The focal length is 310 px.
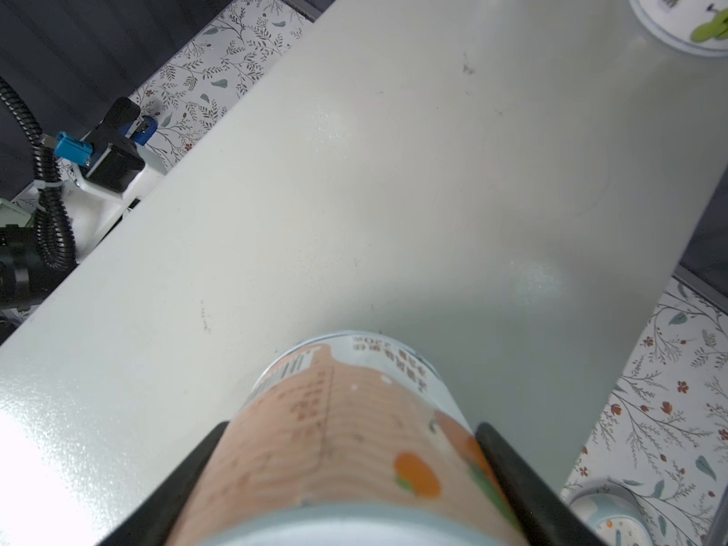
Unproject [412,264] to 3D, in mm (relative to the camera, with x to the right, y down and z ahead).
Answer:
(21, -4, 137)

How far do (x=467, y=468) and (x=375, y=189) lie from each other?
11.0cm

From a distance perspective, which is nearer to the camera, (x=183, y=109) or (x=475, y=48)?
(x=475, y=48)

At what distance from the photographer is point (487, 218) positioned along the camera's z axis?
0.14 metres

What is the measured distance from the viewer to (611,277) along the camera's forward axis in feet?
0.45

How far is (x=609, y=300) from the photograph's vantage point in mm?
136

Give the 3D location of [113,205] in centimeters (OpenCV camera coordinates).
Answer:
(-18.8, -4.7, 22.3)

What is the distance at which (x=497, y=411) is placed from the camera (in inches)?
4.93

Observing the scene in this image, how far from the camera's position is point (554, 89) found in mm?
158

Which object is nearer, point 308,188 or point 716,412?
point 308,188

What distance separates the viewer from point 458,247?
139mm

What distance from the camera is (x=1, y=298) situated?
8.12 inches

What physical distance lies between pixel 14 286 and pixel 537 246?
0.33 m

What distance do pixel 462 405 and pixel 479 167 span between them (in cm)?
10.1

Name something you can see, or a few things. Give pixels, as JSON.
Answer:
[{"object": "orange-pink can", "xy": [360, 425]}]

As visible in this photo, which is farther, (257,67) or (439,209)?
(257,67)

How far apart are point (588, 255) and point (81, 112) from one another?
2.635ft

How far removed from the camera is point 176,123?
540 millimetres
